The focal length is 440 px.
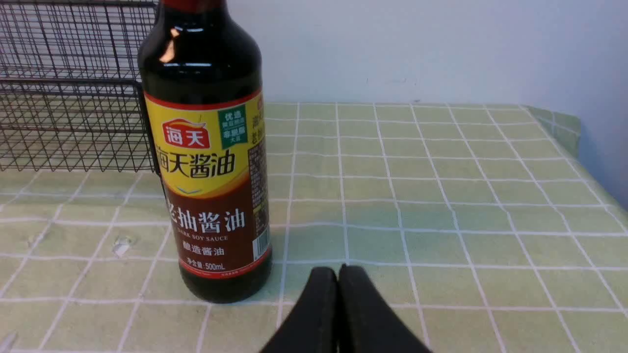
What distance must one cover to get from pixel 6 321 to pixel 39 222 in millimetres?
104

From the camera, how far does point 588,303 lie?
0.321m

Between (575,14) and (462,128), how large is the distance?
0.183 m

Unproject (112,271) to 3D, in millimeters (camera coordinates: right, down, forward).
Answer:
(-156, 65, 331)

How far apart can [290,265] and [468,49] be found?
0.370m

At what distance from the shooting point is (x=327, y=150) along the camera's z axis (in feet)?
1.590

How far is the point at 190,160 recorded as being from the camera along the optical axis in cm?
23.0

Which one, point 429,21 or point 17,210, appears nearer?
point 17,210

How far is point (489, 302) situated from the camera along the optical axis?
1.046 feet

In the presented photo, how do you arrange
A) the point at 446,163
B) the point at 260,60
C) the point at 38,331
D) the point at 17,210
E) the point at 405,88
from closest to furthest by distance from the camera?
1. the point at 260,60
2. the point at 38,331
3. the point at 17,210
4. the point at 446,163
5. the point at 405,88

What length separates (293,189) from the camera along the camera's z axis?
1.386 ft

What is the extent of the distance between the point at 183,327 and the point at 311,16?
377mm

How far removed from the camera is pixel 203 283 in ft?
0.947

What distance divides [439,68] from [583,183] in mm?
217

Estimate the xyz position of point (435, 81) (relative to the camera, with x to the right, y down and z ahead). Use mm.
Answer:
(145, -134, 575)

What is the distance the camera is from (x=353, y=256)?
35.1 cm

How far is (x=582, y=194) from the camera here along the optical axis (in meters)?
0.435

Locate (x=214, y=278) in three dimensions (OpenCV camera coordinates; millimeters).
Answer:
(-70, 60, 285)

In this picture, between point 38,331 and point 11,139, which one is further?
point 11,139

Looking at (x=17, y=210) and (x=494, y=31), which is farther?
(x=494, y=31)

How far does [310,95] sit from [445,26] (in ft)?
0.602

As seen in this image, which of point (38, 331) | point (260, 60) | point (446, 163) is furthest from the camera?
point (446, 163)

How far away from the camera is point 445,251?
36.0 cm
